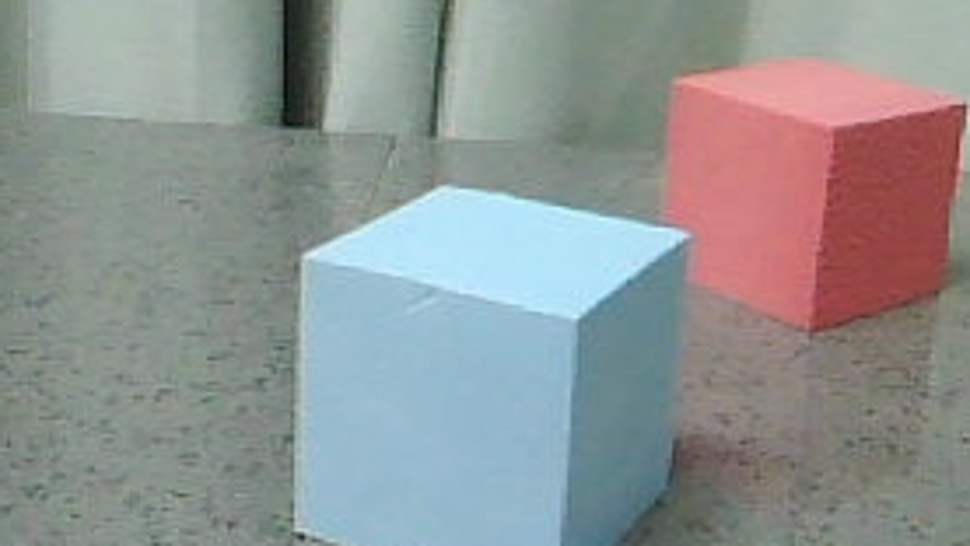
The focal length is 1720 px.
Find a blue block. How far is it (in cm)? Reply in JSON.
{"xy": [485, 379], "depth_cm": 32.7}
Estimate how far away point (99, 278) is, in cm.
48.1
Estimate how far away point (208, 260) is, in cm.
50.2
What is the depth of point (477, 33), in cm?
62.8
